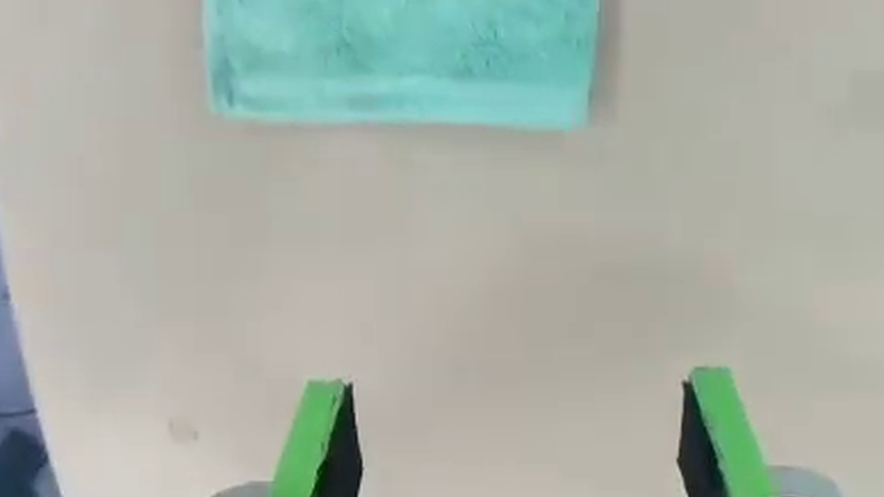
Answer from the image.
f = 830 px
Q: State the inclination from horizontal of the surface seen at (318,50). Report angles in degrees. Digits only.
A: 0
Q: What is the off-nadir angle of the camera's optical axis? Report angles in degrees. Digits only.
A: 23
